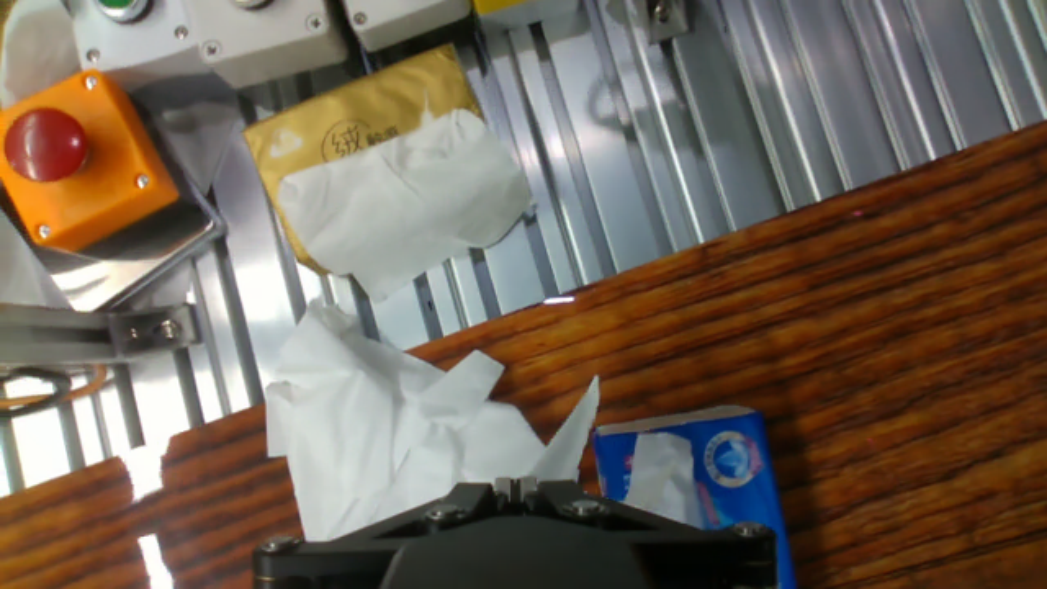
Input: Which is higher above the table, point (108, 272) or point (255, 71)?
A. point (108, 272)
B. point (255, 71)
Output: B
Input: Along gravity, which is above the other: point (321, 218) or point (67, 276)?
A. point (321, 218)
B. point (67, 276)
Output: A
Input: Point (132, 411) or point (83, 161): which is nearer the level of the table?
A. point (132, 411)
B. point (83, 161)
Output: A
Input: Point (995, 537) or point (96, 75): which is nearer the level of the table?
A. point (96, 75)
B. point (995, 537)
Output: B
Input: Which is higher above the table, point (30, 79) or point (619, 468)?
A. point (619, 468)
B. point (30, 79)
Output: B
